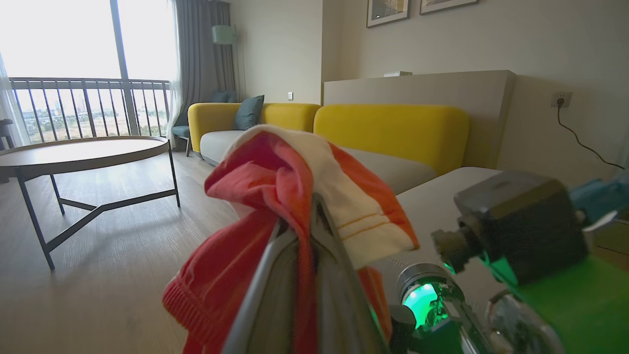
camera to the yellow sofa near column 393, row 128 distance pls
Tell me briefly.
I'd say 1.49 m.
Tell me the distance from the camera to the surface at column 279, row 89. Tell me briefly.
The depth is 2.75 m.
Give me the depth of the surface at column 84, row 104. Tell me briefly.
Somewhere near 2.61 m.
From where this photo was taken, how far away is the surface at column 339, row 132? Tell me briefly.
Around 1.80 m.
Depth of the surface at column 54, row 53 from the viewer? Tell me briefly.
Roughly 2.35 m.
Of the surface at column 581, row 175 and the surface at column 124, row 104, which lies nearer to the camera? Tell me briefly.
The surface at column 581, row 175 sits closer.
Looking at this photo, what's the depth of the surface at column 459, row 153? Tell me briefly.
About 1.38 m from the camera.
